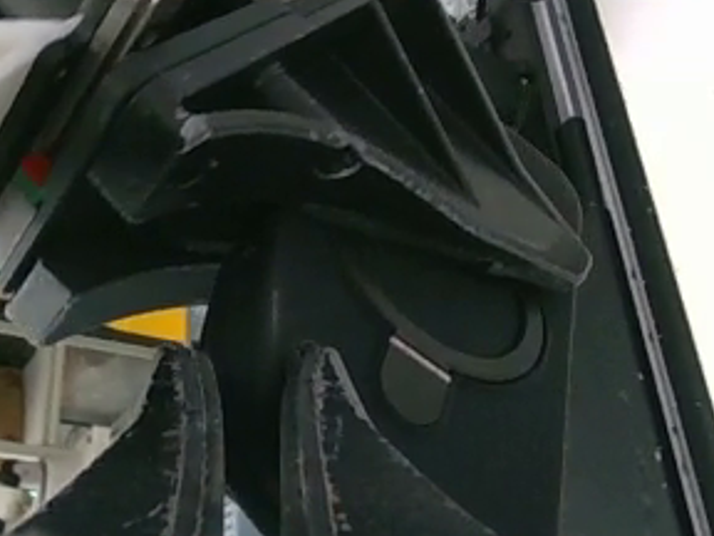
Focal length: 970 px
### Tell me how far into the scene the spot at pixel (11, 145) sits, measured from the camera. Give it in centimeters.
About 16.1 cm from the camera.

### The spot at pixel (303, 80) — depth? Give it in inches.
The spot at pixel (303, 80) sits about 7.7 in away.

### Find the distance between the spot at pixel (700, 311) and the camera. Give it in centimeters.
That's 46.1 cm.

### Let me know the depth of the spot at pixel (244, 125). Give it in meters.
The camera is 0.157 m from the spot at pixel (244, 125).

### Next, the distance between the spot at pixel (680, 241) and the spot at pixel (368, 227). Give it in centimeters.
approx 32.5 cm

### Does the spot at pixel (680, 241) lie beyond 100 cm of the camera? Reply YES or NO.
NO.

